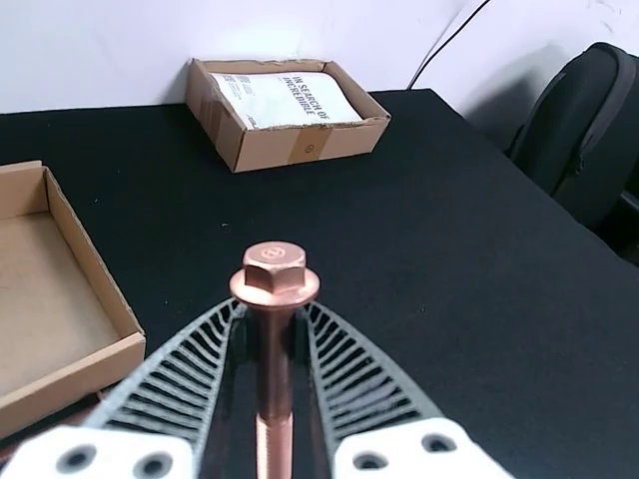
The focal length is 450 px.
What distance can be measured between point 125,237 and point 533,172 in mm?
655

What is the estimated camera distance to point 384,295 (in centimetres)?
39.3

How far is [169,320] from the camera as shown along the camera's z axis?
30.0 centimetres

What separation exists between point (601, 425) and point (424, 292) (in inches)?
7.38

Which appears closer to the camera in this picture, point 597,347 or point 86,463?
point 86,463

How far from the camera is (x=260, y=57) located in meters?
0.493

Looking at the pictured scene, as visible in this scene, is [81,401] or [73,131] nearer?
[81,401]

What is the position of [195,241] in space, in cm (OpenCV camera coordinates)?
(-8.8, 0.7, 35.0)

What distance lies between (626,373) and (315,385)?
1.607 ft

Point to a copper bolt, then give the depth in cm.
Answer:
(272, 300), 11.3 cm

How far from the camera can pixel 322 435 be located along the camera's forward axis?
0.081m

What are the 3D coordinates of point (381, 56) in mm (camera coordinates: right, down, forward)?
(96, -234, 606)

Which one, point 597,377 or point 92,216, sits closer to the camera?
point 92,216

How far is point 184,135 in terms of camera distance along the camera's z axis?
431 mm

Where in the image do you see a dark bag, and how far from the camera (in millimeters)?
(589, 131), 704 millimeters

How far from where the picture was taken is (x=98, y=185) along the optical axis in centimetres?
35.1

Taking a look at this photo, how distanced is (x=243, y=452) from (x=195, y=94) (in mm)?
328

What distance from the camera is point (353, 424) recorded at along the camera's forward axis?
0.082m

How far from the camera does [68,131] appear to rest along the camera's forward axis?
0.378 m
